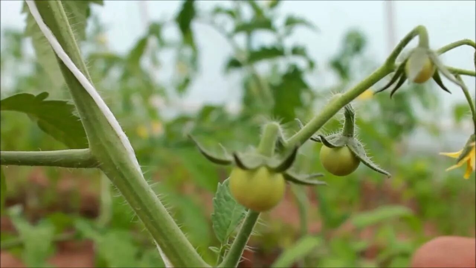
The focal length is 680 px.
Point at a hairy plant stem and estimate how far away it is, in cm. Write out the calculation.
Location: (356, 89)
Opposite edges: (286, 147), (426, 29)
Apparent span = √((426 − 286)² + (147 − 29)²) = 183 px
Real span ≈ 4.3 cm
Depth = focal length × real span ÷ apparent span = 680 × 4.3 ÷ 183 = 16.0 cm
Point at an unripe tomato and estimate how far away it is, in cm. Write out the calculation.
Location: (257, 188)
Opposite edges: (229, 182), (283, 193)
Apparent span = √((283 − 229)² + (193 − 182)²) = 55 px
Real span ≈ 1.2 cm
Depth = focal length × real span ÷ apparent span = 680 × 1.2 ÷ 55 = 14.8 cm
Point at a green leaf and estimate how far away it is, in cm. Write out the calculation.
Location: (225, 213)
Opposite edges: (225, 243), (226, 179)
Apparent span = √((226 − 225)² + (243 − 179)²) = 64 px
Real span ≈ 1.9 cm
Depth = focal length × real span ÷ apparent span = 680 × 1.9 ÷ 64 = 20.2 cm
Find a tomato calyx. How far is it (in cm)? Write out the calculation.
Location: (261, 162)
Opposite edges: (188, 136), (322, 175)
Apparent span = √((322 − 188)² + (175 − 136)²) = 140 px
Real span ≈ 3.1 cm
Depth = focal length × real span ÷ apparent span = 680 × 3.1 ÷ 140 = 15.1 cm
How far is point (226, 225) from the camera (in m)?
0.202
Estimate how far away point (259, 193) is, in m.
0.148
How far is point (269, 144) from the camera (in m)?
0.155
